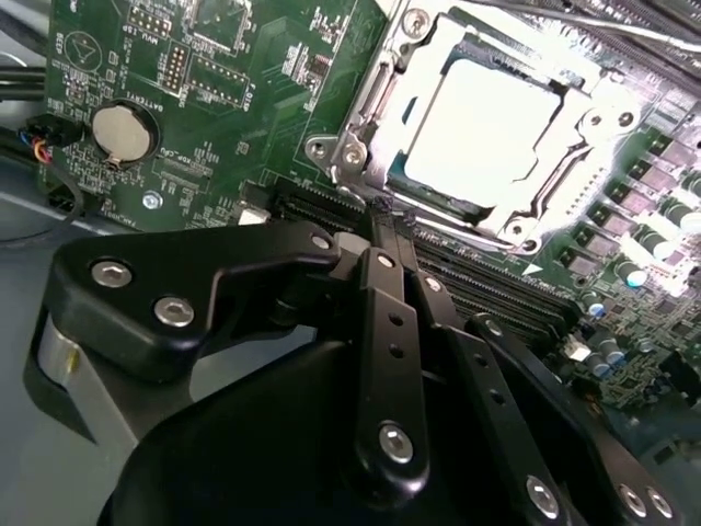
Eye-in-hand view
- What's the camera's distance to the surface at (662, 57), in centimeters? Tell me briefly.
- The z-distance from the camera to the surface at (662, 57) is 14.0 centimeters.
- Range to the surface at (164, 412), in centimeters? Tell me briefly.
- From the lens, the surface at (164, 412) is about 6.7 centimeters away.
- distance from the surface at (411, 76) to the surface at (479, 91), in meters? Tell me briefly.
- The 3D distance between the surface at (411, 76) and the surface at (479, 91) comes to 0.023 meters.
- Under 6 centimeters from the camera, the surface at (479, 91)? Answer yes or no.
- No.
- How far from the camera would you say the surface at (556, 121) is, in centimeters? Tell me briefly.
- From the viewpoint of this photo, the surface at (556, 121) is 14.5 centimeters away.
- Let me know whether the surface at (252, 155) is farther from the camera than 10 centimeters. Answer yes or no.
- Yes.
